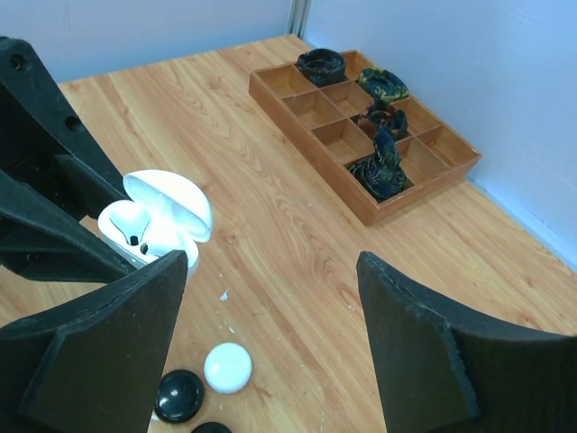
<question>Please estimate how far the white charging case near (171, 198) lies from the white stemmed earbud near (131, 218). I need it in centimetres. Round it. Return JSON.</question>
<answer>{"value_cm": 2}</answer>
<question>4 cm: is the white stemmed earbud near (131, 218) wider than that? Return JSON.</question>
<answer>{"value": false}</answer>
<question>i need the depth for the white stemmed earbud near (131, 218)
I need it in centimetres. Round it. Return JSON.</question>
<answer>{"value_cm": 15}</answer>
